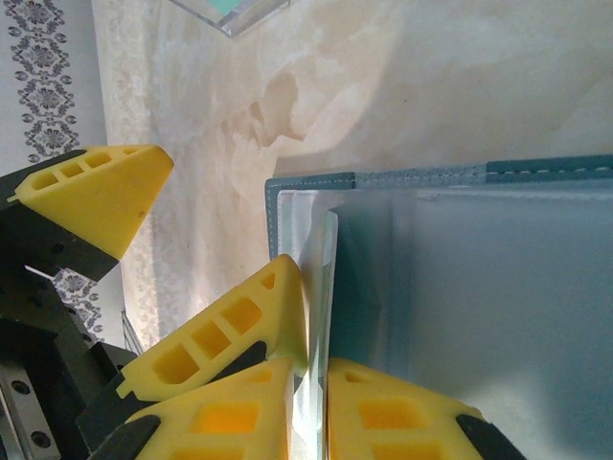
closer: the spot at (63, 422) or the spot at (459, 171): the spot at (459, 171)
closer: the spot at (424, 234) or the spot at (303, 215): the spot at (424, 234)
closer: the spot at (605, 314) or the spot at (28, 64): the spot at (605, 314)
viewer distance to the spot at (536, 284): 69 millimeters
